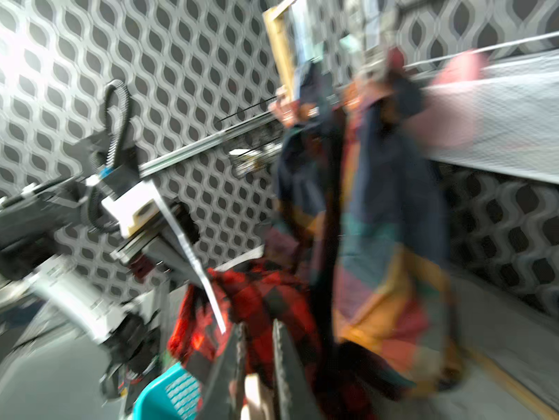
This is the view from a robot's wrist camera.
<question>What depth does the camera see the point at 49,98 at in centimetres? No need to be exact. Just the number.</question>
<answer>55</answer>
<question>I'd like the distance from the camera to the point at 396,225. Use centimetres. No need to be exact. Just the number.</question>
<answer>22</answer>
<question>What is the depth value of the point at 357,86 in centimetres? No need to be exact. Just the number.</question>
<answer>21</answer>
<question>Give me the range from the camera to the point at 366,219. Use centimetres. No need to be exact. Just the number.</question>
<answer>20</answer>
